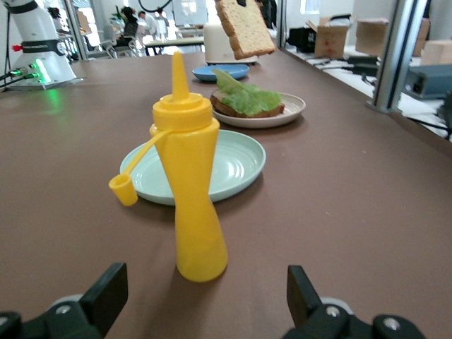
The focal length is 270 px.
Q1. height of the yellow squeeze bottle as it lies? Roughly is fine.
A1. As it sits, the yellow squeeze bottle is 16cm tall.

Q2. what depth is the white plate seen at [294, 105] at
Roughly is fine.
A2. Along the camera's viewing axis, the white plate seen at [294, 105] is 59cm out.

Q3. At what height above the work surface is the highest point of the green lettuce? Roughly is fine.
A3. Measured up from the work surface, the highest point of the green lettuce is at 7cm.

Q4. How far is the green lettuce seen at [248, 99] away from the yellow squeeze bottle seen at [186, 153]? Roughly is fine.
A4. The vector from the green lettuce seen at [248, 99] to the yellow squeeze bottle seen at [186, 153] has a length of 39cm.

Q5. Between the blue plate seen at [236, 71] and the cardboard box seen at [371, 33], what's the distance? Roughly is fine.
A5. The estimated distance from the cardboard box seen at [371, 33] to the blue plate seen at [236, 71] is 78cm.

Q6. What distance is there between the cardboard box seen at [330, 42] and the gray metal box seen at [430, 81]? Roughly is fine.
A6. In the real scene, the cardboard box seen at [330, 42] and the gray metal box seen at [430, 81] are separated by 68cm, point to point.

